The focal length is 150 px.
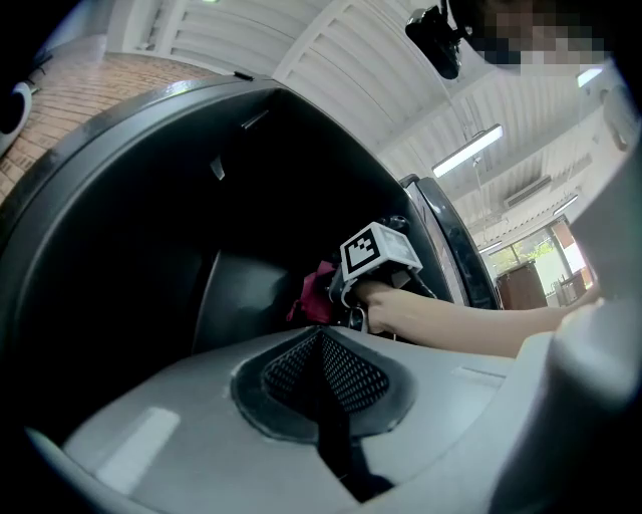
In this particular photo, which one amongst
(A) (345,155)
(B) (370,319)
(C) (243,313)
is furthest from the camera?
(C) (243,313)

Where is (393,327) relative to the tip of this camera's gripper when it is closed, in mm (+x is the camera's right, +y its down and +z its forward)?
(76, 33, 46)

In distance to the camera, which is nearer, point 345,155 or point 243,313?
point 345,155

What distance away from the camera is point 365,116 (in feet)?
4.71

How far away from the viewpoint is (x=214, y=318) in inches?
9.68

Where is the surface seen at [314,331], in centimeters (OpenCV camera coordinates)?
(-0.5, 5.5, 10.0)

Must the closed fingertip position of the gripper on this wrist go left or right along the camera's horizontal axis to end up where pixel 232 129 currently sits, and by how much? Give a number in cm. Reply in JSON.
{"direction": "left", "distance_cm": 8.5}

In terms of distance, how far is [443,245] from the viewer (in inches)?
8.74

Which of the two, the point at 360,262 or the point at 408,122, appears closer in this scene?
the point at 360,262

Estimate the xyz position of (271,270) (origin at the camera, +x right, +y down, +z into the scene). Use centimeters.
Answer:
(-12.7, 4.3, 37.1)

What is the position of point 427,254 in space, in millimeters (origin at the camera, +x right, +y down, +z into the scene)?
(184, 1, 231)

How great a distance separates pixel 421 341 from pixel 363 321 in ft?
0.25

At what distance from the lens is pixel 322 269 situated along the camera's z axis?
13.10 inches

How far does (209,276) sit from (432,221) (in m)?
0.46

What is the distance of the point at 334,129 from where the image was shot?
0.634 ft

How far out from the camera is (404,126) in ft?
4.82

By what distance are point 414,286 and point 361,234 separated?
10.3 centimetres

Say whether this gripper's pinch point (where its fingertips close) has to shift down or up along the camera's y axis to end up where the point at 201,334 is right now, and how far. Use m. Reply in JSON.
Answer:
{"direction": "down", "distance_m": 0.097}

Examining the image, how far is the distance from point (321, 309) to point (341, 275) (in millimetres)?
105

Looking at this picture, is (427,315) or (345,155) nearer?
(427,315)

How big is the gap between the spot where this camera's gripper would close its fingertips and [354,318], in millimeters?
101

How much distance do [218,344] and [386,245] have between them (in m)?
0.34

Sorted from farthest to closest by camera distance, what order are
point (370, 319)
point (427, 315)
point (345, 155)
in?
point (345, 155) > point (370, 319) > point (427, 315)

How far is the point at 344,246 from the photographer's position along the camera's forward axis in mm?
230

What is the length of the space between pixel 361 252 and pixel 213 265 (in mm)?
296

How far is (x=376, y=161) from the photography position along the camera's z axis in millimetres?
240

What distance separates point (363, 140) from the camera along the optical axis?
5.617ft
